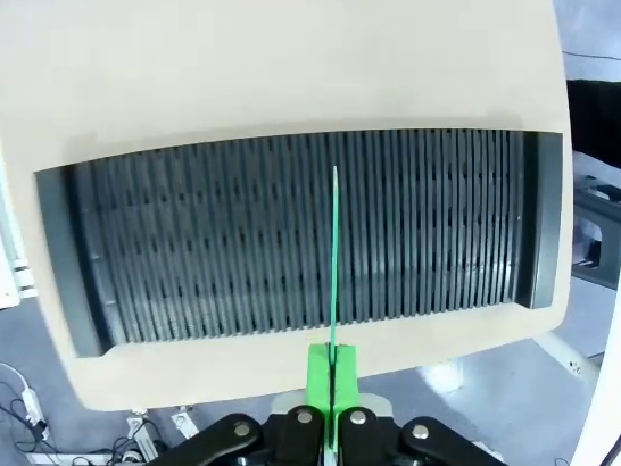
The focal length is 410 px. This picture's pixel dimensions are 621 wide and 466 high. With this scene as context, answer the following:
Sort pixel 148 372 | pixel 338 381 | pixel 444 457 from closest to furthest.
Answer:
1. pixel 444 457
2. pixel 338 381
3. pixel 148 372

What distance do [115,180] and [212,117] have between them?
0.101 meters

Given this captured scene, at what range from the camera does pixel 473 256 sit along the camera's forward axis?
37.2 centimetres

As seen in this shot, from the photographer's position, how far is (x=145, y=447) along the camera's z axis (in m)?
1.324

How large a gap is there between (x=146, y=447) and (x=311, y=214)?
1433 millimetres

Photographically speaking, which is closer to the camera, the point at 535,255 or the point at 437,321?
the point at 535,255

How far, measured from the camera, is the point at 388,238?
364mm

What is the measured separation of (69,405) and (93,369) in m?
1.338

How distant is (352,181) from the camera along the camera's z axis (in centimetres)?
34.9

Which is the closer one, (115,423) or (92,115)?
(92,115)

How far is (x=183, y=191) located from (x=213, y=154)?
0.134ft

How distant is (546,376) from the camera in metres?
1.550

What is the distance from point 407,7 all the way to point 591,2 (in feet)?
5.118

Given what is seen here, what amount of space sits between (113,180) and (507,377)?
170.9 centimetres

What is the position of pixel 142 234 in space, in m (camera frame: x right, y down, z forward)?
(-0.148, 0.000, 0.338)

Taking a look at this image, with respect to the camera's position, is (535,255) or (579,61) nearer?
(535,255)

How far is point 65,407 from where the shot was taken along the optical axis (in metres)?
1.353

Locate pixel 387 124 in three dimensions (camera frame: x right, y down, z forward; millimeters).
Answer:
(70, -101, 362)

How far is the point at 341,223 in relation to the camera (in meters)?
0.355

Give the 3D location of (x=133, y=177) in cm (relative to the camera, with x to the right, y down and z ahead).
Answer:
(-15.2, -4.9, 32.6)

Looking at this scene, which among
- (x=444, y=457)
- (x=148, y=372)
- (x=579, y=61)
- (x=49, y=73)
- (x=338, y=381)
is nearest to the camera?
(x=444, y=457)

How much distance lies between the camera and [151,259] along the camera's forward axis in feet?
1.125

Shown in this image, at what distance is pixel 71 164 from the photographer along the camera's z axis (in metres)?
0.309
